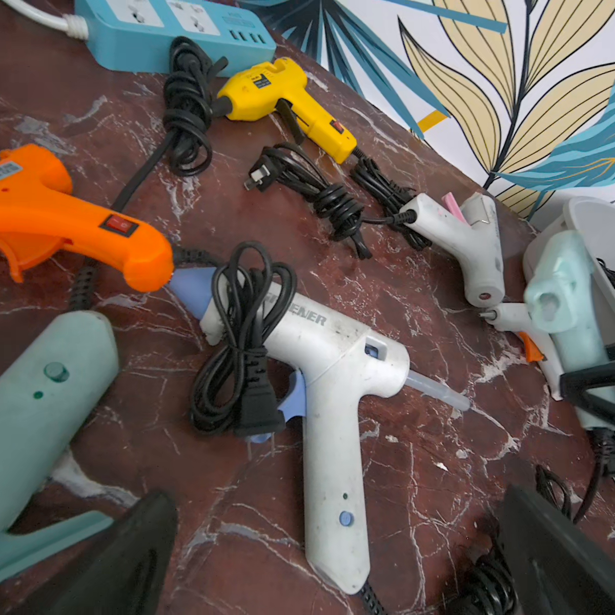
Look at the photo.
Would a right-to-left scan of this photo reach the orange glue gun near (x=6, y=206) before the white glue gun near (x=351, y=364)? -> no
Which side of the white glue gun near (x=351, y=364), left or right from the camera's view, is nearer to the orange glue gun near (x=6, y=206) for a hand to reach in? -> left
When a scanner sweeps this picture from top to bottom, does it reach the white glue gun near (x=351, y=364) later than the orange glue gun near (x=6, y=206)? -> yes
